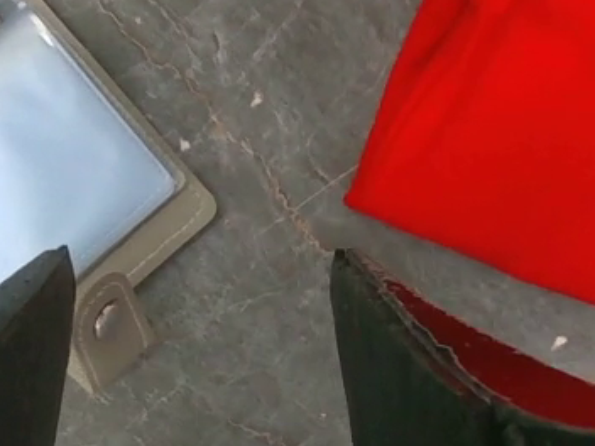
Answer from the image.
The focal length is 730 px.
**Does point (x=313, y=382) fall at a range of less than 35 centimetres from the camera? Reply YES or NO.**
YES

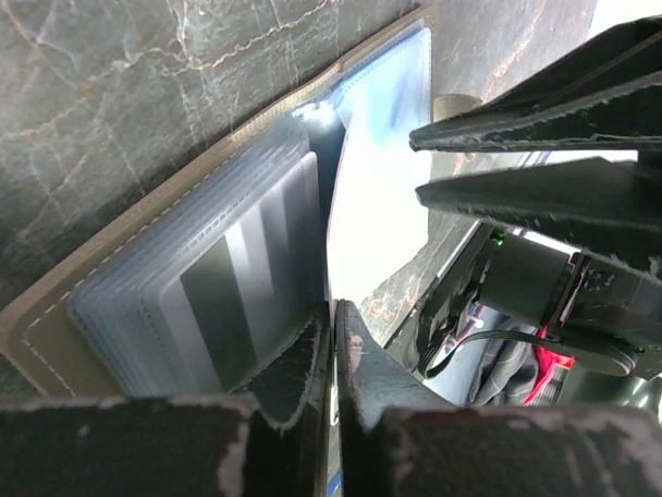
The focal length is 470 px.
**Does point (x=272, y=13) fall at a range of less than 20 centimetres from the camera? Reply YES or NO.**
YES

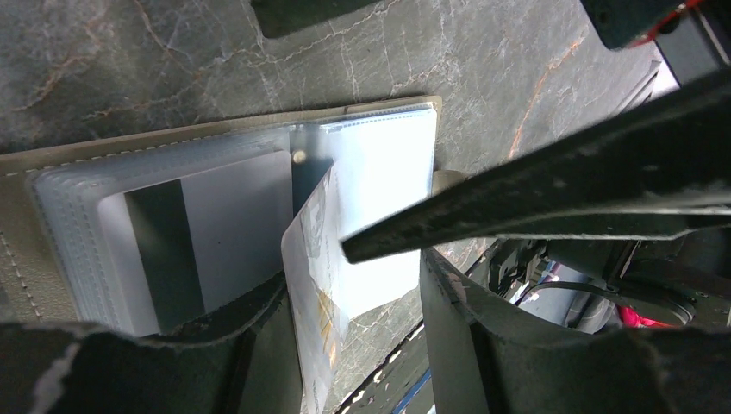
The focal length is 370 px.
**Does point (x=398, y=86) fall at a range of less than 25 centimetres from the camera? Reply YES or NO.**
YES

